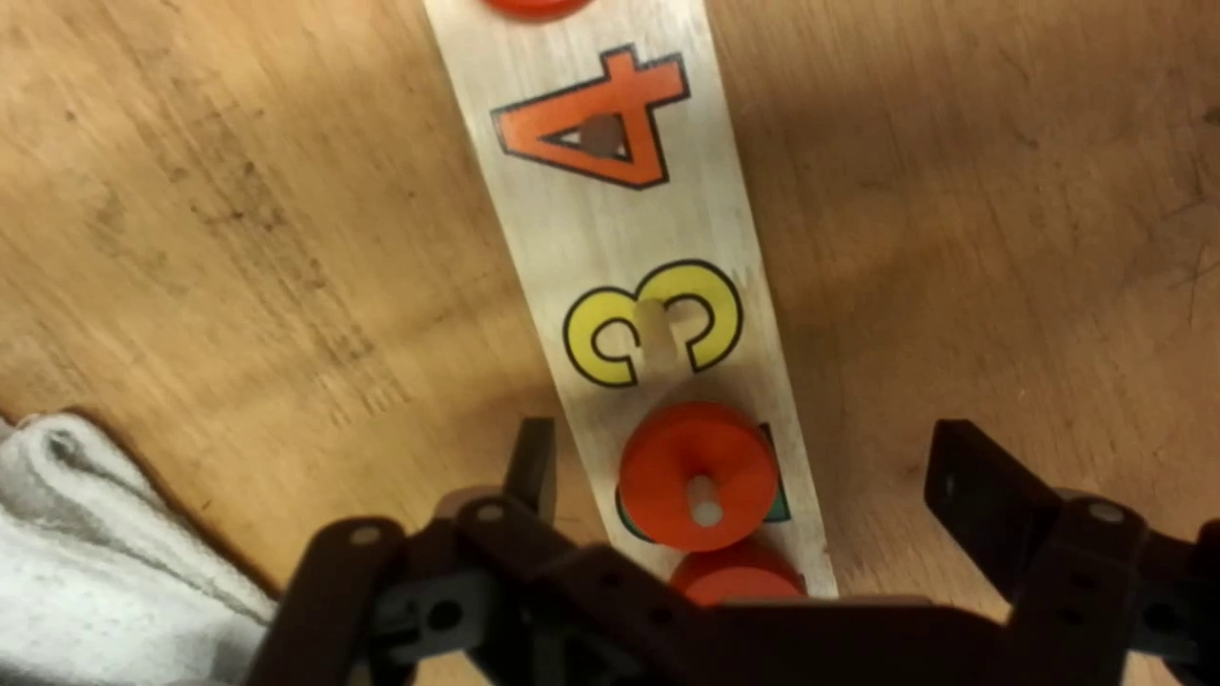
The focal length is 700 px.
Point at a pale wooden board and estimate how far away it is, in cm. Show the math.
Position in the image: (628, 230)
Opposite edges: (533, 319), (763, 267)
Size in pixels = √((763 − 533)² + (319 − 267)²) = 236 px
Real size ≈ 5.7 cm
Depth = focal length × real size ÷ size in pixels = 700 × 5.7 ÷ 236 = 16.9 cm
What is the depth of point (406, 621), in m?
0.11
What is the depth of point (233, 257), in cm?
16.7
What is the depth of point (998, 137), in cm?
15.8
